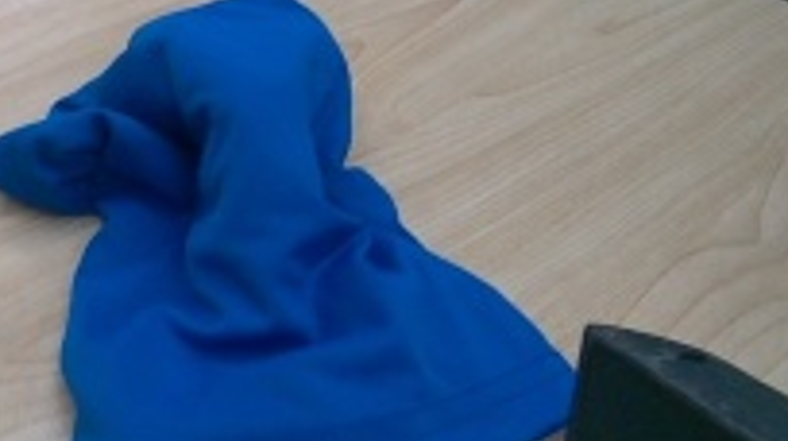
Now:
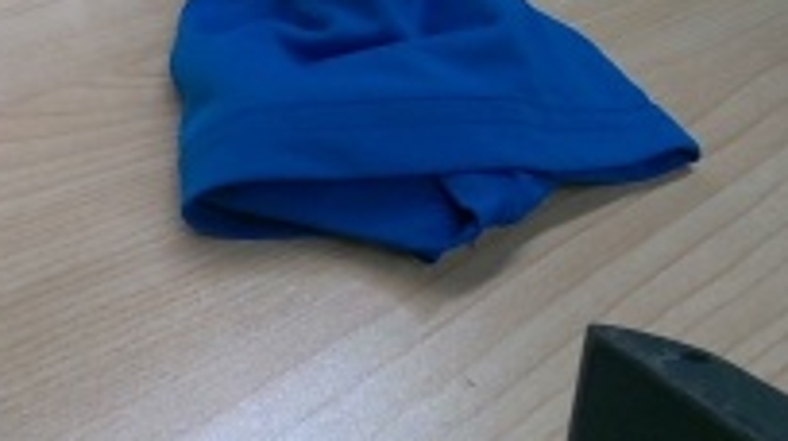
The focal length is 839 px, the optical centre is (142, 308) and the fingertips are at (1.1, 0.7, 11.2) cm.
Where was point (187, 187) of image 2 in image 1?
out of view
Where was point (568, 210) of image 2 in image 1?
out of view
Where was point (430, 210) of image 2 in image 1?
out of view
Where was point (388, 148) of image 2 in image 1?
out of view
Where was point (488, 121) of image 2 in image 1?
out of view
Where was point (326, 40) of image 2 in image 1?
[221, 333]
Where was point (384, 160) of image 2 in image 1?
out of view
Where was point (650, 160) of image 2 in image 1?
[549, 429]
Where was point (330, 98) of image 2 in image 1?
[223, 438]
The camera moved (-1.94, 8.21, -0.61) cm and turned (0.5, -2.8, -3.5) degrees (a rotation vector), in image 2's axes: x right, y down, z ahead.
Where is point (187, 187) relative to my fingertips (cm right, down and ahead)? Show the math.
Match in image 1: out of view, so can't triangulate
Depth by eye ≈ 19.5 cm
Right of the camera = (x - centre x) * depth / focal length = (187 - 142) * 19.5 / 839 = 1.0 cm
Down from the camera = (y - centre y) * depth / focal length = (187 - 308) * 19.5 / 839 = -2.8 cm
From the fingertips = (right, down, depth) - fingertips = (1.0, -2.8, 19.5) - (1.1, 0.7, 11.2) = (-0.1, -3.5, 8.3) cm
Between the fingers? no
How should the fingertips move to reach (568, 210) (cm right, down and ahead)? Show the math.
Match in image 1: out of view, so can't triangulate
Depth by eye ≈ 22.5 cm
Right of the camera = (x - centre x) * depth / focal length = (568 - 142) * 22.5 / 839 = 11.4 cm
Down from the camera = (y - centre y) * depth / focal length = (210 - 308) * 22.5 / 839 = -2.6 cm
From the fingertips = (right, down, depth) - fingertips = (11.4, -2.6, 22.5) - (1.1, 0.7, 11.2) = (10.3, -3.3, 11.3) cm
Between the fingers? no
